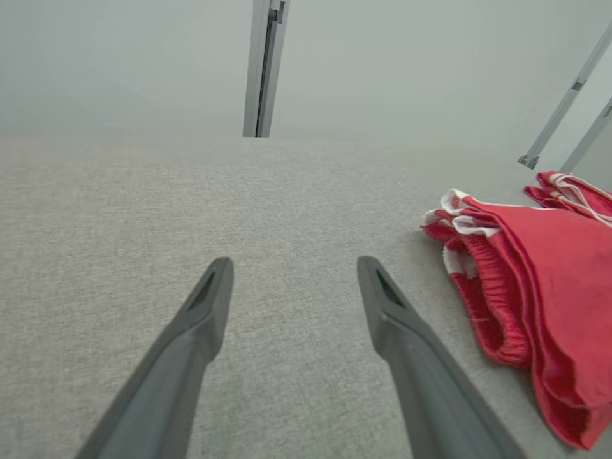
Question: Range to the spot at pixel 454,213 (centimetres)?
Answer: 21.9 centimetres or so.

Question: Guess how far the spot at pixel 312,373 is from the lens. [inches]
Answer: Maybe 6.1 inches.

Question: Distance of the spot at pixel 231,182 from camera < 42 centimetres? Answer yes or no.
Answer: Yes.

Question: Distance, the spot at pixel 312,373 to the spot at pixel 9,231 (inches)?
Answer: Somewhere around 8.0 inches.

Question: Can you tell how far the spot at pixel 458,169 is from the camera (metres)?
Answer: It's 0.437 metres away.

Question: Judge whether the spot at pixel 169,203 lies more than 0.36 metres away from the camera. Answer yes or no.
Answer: No.

